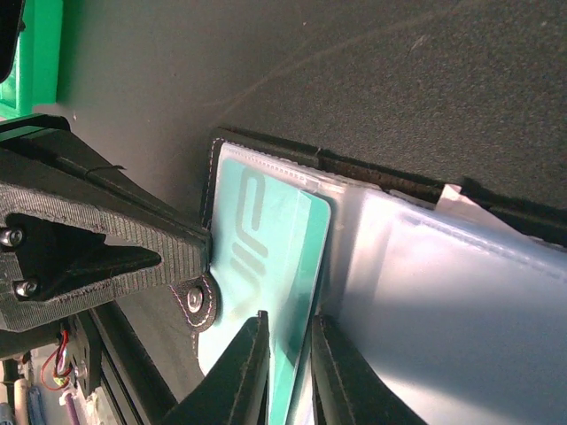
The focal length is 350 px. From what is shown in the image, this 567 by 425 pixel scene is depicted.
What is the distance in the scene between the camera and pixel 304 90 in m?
0.10

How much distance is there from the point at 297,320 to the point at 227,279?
37 mm

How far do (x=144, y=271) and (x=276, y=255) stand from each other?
55mm

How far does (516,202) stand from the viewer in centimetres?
6.3

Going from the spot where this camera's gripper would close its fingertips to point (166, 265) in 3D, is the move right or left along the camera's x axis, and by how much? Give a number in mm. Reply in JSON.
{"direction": "left", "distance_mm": 43}

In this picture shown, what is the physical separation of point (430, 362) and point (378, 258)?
2.3 centimetres

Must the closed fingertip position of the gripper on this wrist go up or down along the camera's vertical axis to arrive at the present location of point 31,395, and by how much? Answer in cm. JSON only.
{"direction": "down", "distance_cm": 28.2}

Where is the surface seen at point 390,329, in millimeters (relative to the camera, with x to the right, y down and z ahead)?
(24, 26, 76)

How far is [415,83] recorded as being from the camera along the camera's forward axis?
0.08 m

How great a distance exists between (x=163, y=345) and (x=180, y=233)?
0.336 ft

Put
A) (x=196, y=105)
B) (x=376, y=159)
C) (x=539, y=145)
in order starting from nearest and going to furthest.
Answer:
(x=539, y=145)
(x=376, y=159)
(x=196, y=105)

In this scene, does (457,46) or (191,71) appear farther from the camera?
(191,71)

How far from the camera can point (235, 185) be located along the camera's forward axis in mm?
116

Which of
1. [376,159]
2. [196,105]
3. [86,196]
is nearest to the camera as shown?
[376,159]

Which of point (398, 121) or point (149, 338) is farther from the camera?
point (149, 338)

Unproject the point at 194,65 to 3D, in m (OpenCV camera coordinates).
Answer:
(-0.036, -0.061, 0.143)

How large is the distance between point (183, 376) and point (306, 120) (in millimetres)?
146

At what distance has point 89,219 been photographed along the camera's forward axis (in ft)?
0.37

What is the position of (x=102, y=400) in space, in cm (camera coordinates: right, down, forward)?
(-14.6, 15.4, 28.2)

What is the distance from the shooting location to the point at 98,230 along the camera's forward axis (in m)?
0.12

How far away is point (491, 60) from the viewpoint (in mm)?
65

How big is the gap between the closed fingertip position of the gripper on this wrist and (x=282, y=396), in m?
0.02

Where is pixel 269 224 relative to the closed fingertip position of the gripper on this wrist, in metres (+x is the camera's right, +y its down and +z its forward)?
(-0.006, -0.030, 0.006)

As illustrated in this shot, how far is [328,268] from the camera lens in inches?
3.46

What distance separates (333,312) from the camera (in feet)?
0.29

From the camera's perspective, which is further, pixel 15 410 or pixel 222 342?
pixel 15 410

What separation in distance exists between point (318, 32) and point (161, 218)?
7.9cm
